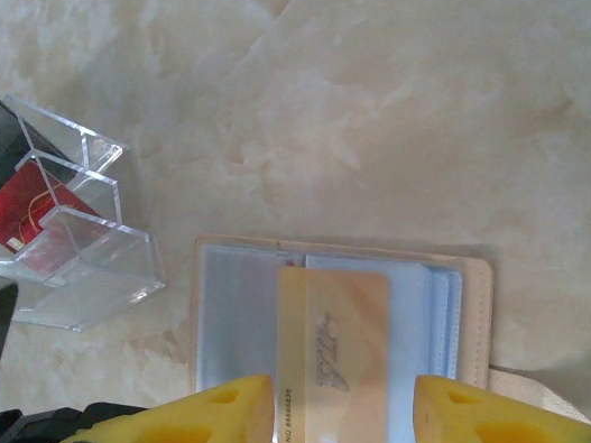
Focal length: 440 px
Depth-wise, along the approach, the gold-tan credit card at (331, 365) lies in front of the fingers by 0.077 meters.
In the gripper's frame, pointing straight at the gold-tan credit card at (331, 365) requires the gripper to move down.
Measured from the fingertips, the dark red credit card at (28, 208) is 0.254 meters away.
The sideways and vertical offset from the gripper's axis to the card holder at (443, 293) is 0.038 meters to the right and 0.021 meters down.
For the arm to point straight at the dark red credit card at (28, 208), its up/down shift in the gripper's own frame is 0.028 meters down.
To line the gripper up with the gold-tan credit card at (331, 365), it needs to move 0.005 meters to the left.
